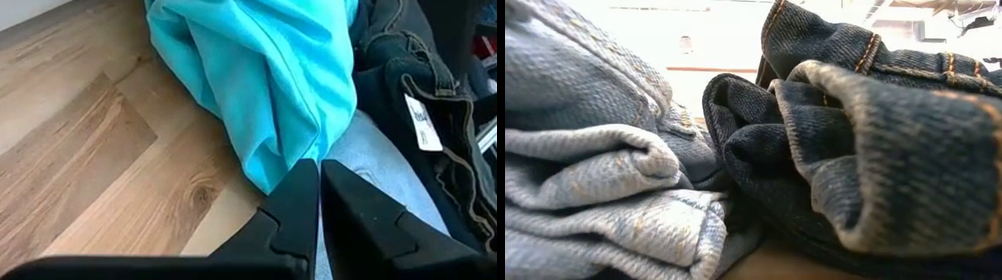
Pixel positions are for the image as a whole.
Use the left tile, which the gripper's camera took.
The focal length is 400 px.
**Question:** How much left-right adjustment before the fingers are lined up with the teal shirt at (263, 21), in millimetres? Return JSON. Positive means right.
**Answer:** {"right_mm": -16}

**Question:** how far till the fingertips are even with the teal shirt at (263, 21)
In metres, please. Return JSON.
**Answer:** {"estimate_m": 0.070}

